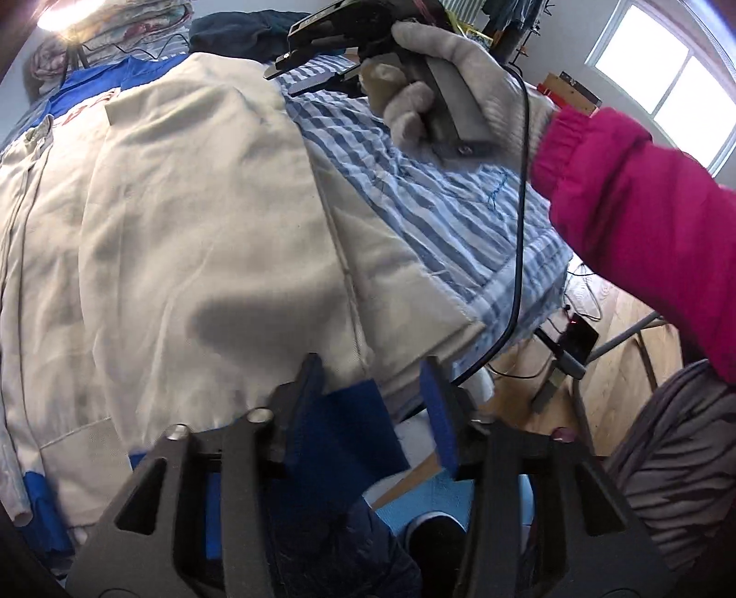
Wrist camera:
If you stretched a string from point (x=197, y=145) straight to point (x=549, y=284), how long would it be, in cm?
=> around 34.8 cm
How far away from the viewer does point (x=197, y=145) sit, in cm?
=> around 19.0 cm
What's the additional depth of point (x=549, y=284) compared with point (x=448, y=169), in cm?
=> around 4.5 cm
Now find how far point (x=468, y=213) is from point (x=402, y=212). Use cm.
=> around 6.5 cm
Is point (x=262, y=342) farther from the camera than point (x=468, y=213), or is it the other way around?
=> point (x=468, y=213)
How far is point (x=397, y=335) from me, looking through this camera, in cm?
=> around 14.4 cm
